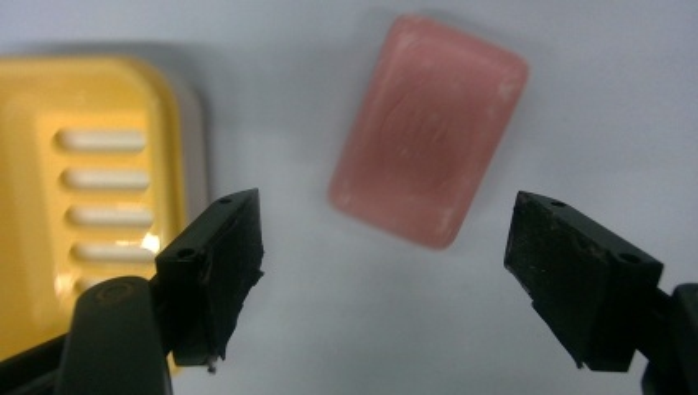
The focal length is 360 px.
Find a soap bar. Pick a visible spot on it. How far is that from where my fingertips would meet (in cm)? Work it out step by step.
Where the fingertips would meet: pixel (376, 224), depth ~ 11.2 cm
Soap bar: pixel (450, 79), depth ~ 12.1 cm
Ahead = object depth - fingertip depth = 12.1 - 11.2 = 0.9 cm
Right of the fingertips ~ 2.6 cm
Down from the fingertips ~ -4.9 cm
Total distance = sqrt(ahead**2 + right**2 + down**2) = sqrt(0.9**2 + 2.6**2 + (-4.9)**2) = 5.6 cm
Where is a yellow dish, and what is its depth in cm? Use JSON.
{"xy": [93, 201], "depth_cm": 15.7}
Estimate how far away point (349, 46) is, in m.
0.149
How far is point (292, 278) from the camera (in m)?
0.170
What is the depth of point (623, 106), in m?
0.147
